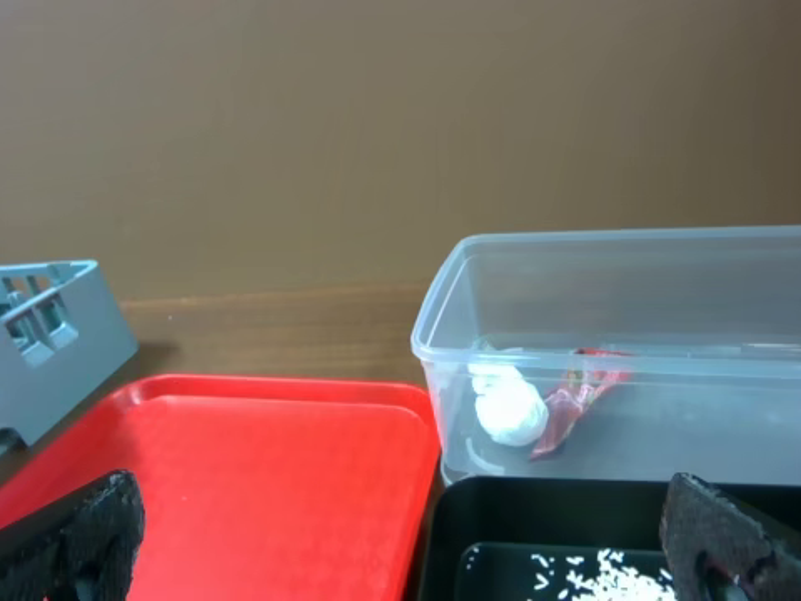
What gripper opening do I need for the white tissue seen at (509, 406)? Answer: About 4 centimeters
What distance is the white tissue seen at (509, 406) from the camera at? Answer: About 30 centimeters
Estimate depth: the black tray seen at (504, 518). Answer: About 30 centimeters
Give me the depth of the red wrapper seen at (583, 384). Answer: About 28 centimeters
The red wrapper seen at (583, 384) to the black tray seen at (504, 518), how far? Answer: About 9 centimeters
